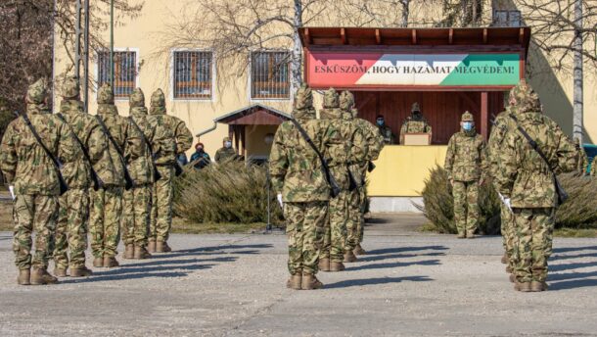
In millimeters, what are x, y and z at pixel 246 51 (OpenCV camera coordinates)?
(-1414, -3158, 35719)

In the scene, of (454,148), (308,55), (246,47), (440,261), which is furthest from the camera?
(246,47)

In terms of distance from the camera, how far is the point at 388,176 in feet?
90.0

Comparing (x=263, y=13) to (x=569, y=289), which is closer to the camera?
(x=569, y=289)

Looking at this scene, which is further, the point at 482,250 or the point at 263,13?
the point at 263,13

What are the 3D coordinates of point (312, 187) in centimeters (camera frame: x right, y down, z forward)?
(13, 18, 1249)

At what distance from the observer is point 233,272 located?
47.4ft

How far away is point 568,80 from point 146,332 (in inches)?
1178

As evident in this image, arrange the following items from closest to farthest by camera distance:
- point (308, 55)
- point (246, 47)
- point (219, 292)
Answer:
point (219, 292)
point (308, 55)
point (246, 47)

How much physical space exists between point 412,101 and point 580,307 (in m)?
21.0

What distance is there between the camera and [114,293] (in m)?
12.4

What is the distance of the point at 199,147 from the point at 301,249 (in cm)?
1636

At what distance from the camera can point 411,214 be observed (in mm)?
26953

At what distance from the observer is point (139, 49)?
38.5m

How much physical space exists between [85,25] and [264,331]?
17.1 metres

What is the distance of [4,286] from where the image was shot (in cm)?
1295

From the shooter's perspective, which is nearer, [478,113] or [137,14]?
[478,113]

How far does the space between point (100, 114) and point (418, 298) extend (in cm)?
498

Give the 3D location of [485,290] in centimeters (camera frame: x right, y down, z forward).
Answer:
(180, 117, 1270)

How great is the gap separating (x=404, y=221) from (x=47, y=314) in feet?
46.1

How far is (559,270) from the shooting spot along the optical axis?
14.7 meters

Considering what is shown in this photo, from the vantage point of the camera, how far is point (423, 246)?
18266 millimetres

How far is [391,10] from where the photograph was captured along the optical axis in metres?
35.7
